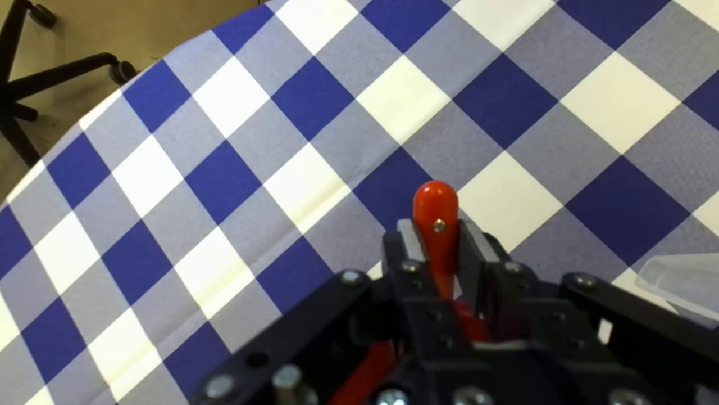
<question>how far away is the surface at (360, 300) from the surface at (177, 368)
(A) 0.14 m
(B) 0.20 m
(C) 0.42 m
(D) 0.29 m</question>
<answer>B</answer>
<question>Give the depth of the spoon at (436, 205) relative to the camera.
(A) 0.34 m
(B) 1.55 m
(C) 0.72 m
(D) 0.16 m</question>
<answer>D</answer>
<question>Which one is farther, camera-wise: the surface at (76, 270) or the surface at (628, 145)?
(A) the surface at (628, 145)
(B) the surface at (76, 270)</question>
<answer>B</answer>
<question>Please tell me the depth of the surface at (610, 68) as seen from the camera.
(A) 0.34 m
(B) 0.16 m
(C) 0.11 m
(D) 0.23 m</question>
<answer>D</answer>
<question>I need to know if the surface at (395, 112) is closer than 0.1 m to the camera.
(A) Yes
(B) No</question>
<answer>B</answer>
